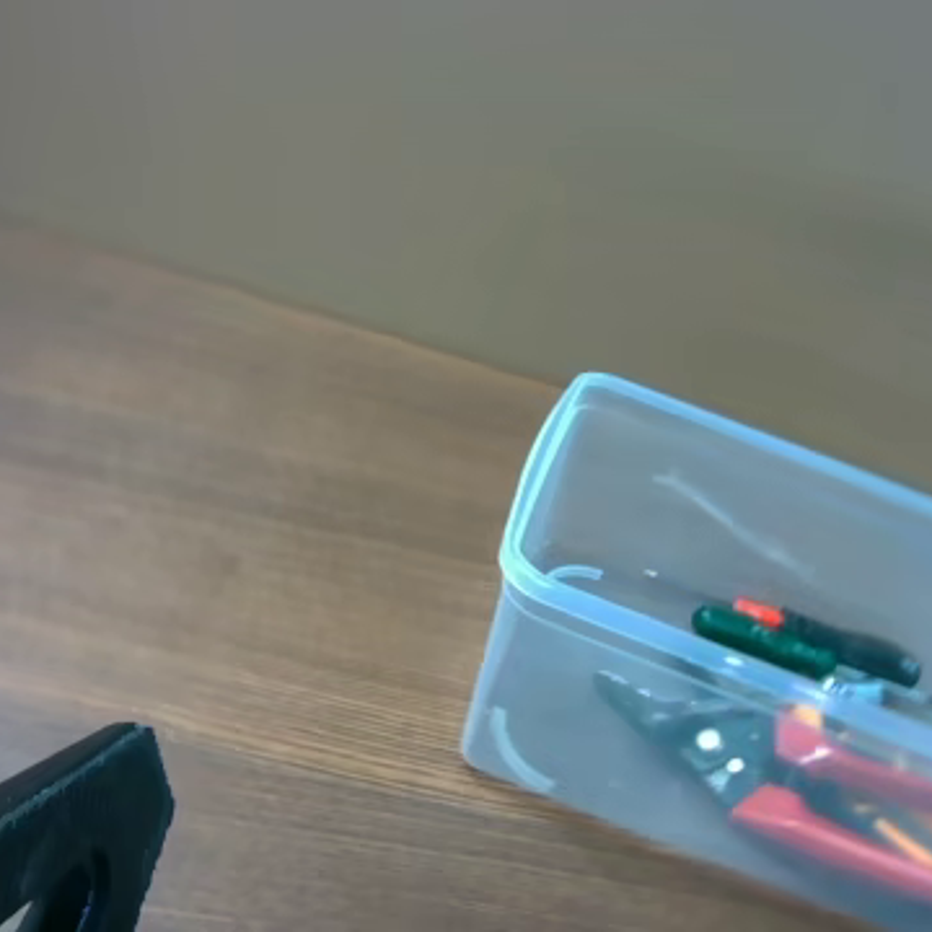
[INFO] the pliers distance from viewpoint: 29 cm
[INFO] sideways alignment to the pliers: Right by 9 cm
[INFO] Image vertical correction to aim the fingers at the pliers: Down
